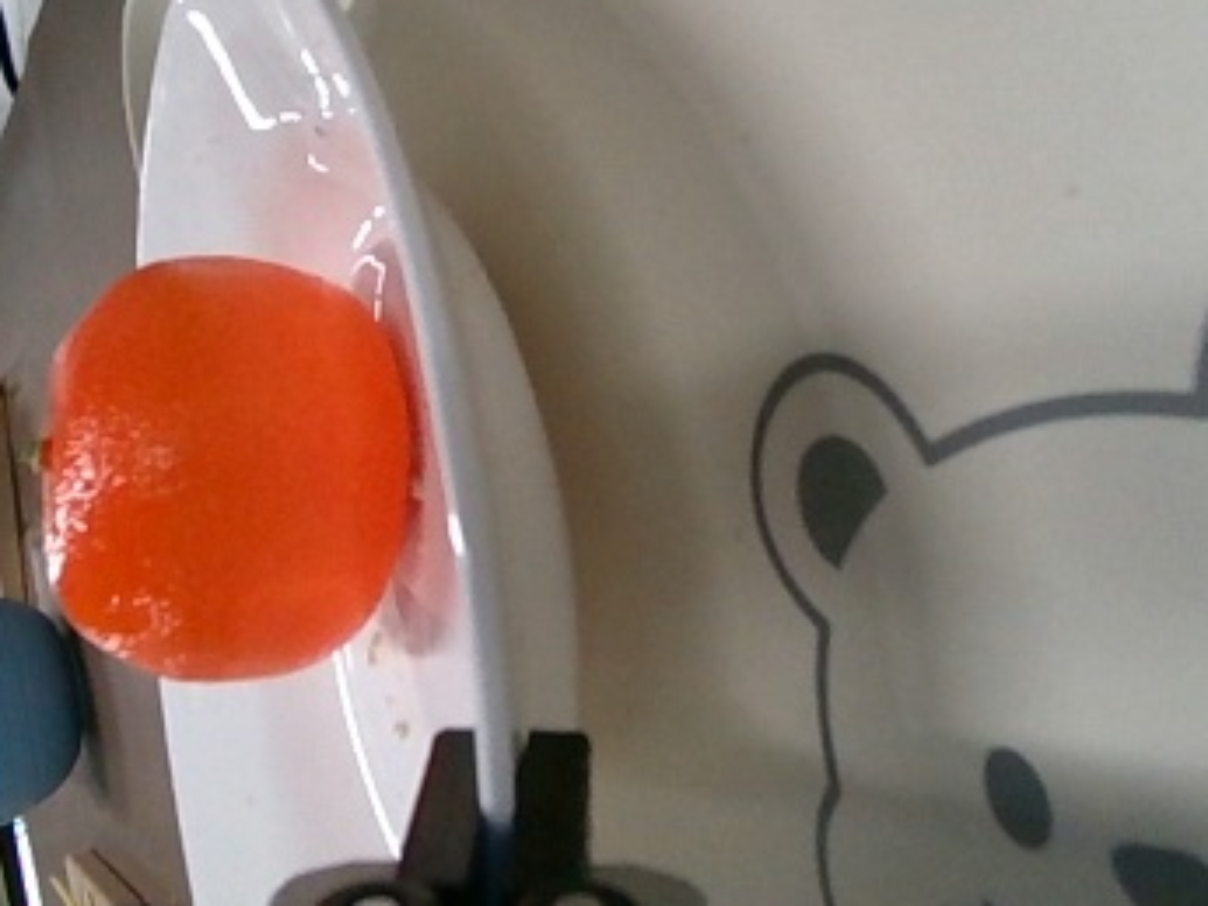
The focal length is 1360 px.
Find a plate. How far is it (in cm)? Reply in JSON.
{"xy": [267, 162], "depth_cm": 24.1}
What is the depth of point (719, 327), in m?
0.181
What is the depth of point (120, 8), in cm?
45.4
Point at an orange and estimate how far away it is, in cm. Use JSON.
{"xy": [229, 442], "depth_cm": 19.7}
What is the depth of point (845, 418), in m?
0.161
